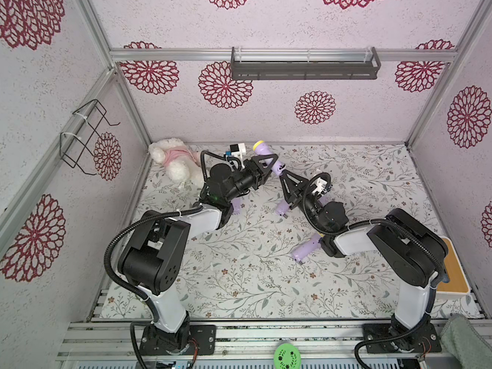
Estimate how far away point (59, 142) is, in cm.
71.4
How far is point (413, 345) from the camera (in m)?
0.66
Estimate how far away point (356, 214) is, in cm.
101.2
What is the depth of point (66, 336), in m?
0.76
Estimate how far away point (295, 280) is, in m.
0.86
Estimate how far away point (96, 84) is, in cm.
89.6
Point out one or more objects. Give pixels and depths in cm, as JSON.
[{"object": "green cloth", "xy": [471, 351], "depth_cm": 71.3}, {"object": "green round disc", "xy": [287, 355], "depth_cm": 69.2}, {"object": "white plush toy pink", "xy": [183, 164], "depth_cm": 93.3}]
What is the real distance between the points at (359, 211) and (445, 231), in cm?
32.4
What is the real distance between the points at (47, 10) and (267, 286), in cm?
95.4
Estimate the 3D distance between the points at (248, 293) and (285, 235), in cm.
22.8
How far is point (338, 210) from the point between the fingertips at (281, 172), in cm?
20.8
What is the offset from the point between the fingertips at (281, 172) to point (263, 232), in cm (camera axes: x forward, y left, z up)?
13.9, 5.7, -20.9
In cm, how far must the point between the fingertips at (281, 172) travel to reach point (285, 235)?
25.9
